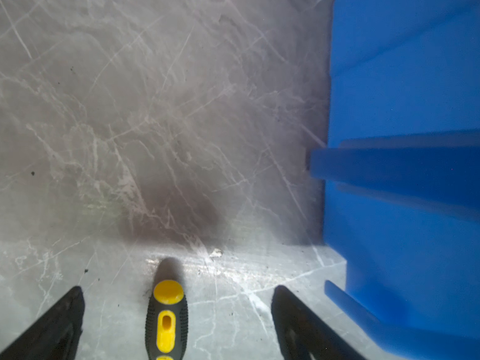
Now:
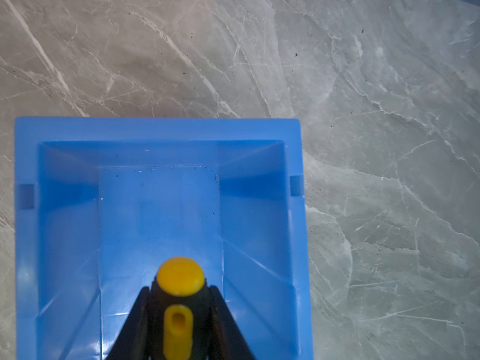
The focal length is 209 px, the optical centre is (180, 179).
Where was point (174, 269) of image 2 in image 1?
moved
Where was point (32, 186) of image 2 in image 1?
moved
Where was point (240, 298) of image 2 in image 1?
out of view
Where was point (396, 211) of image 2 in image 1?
out of view
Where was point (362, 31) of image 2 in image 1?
out of view
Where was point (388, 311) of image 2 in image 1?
out of view
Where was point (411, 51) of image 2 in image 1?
out of view
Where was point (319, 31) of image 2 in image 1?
out of view
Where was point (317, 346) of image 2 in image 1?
out of view
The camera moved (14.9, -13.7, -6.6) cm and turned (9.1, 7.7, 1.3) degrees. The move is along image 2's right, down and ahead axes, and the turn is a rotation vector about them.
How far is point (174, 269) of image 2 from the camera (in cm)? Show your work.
Match in image 1: it moved, so can't triangulate
Depth ≈ 8.0 cm
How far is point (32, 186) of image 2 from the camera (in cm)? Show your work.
Match in image 1: it moved, so can't triangulate
Depth ≈ 10.1 cm
